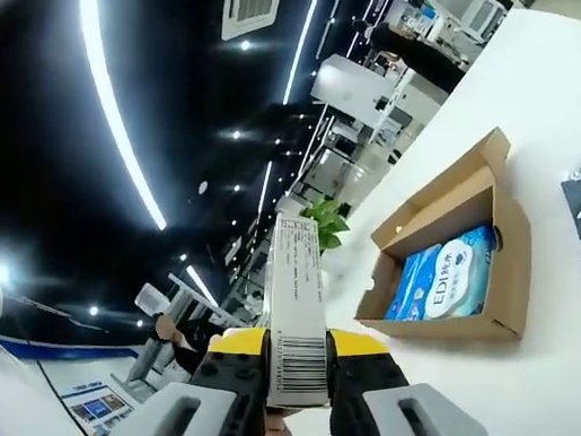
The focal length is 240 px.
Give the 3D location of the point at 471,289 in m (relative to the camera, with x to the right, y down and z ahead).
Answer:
(0.204, 0.079, 0.202)

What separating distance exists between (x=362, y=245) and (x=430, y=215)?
0.54 m

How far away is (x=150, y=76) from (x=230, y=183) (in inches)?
111.21

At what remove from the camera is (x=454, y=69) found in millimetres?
1686

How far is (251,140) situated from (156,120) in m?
2.23

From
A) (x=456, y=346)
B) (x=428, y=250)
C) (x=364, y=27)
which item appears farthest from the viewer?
(x=364, y=27)

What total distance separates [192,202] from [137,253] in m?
1.20

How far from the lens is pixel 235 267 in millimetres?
5444

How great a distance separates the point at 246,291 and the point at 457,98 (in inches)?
217.75

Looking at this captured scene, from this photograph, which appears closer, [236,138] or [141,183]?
[141,183]

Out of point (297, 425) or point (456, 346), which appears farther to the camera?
point (297, 425)

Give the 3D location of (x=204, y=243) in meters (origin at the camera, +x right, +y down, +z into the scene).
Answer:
(-1.743, 0.510, 4.595)

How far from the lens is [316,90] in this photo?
5.19m

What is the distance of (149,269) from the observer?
3311 mm

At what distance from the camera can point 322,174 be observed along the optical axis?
529.4cm

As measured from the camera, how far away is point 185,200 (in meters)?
3.36

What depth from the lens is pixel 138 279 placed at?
3133 mm

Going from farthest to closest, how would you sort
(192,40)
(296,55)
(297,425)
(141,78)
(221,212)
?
(221,212)
(296,55)
(192,40)
(141,78)
(297,425)

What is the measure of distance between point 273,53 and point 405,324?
380.2cm

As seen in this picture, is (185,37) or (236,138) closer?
(185,37)

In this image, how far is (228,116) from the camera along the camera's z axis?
3.14 m

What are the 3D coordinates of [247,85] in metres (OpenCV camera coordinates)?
(-0.621, -1.926, 3.022)

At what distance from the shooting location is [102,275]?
7.635 ft
